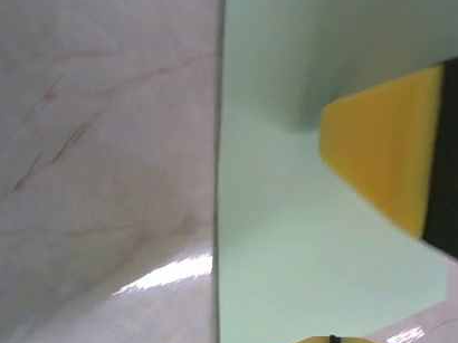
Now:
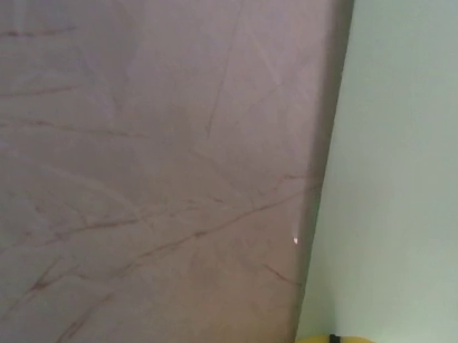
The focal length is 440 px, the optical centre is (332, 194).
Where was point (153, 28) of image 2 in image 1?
out of view
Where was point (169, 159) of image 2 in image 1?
[134, 5]
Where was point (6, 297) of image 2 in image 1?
[25, 102]
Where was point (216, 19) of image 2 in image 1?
out of view
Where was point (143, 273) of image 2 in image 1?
[123, 97]
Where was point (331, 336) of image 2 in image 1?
on the gripper
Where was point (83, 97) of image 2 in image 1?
out of view
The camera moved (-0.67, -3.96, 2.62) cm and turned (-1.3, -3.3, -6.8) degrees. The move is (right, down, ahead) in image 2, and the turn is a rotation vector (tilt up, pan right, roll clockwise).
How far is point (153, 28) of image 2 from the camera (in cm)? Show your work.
Same point in image 1: out of view, so can't triangulate
Depth by eye ≈ 5.7 cm
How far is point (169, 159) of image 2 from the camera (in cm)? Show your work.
Same point in image 1: (134, 5)
Lens distortion: small
Without the rotation = (134, 5) rotated by (1.3, 3.3, 6.8) degrees = (186, -23)
Disparity in y = -23 - 159 = -182 px
Pixels from centre = -23 - 194 = -217 px
Depth = (focal length * move down - pixels from centre * move ahead) / disparity = (440 * (-3.96) - (-217) * 2.62) / (-182) = (-1742.4 - (-568.54)) / (-182) = -1173.86 / (-182) = 6.4 cm
